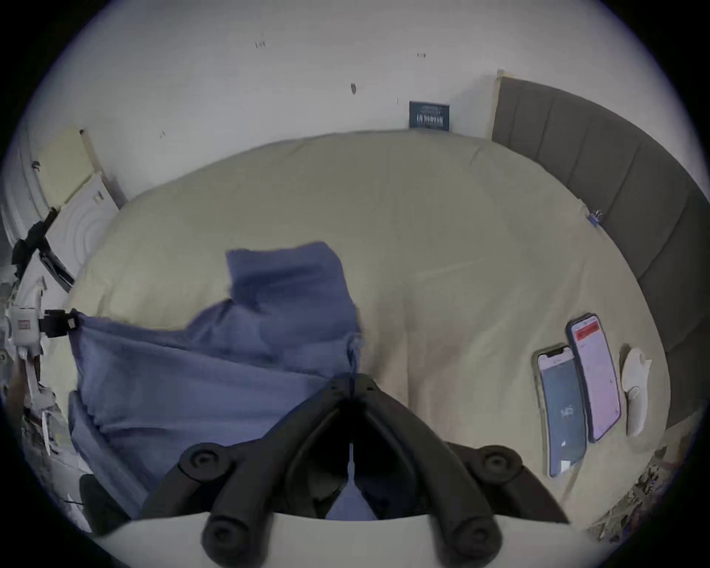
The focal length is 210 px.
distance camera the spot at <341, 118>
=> 0.68 m
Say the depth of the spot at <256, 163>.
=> 0.56 m
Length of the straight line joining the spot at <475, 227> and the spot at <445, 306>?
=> 0.15 m
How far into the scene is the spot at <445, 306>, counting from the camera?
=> 0.21 m
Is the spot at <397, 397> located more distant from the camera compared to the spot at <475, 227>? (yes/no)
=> No
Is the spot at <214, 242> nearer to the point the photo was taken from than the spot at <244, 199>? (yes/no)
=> Yes
